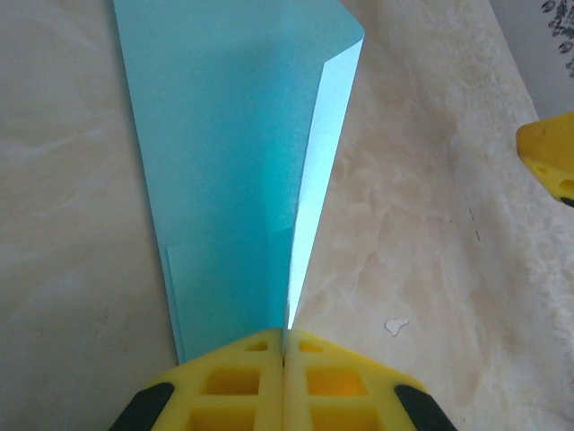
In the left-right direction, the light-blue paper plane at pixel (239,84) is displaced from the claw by 15 millimeters to the left.
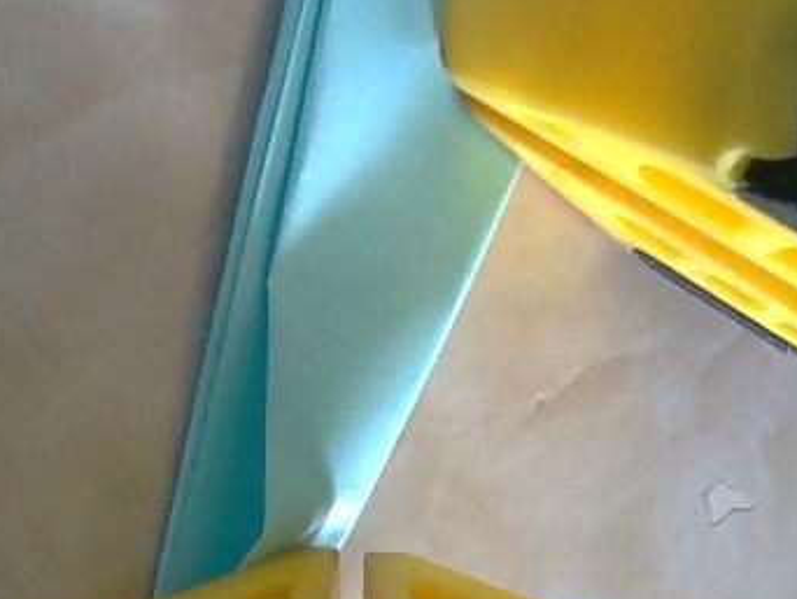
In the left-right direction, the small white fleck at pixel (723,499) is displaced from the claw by 62 millimeters to the right.
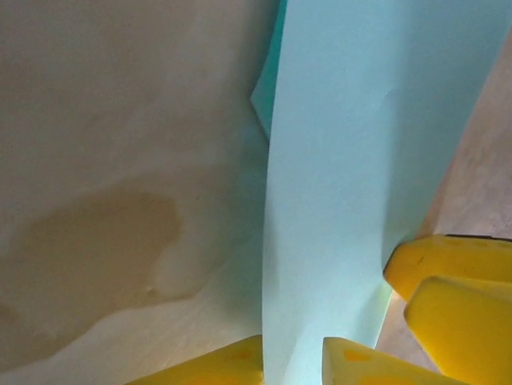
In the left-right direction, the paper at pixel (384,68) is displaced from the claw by 21 millimeters to the right.
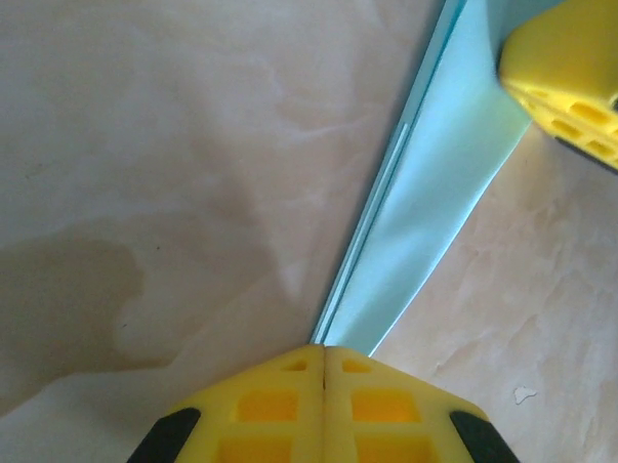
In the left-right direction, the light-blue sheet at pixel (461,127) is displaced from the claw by 39 millimeters to the right.
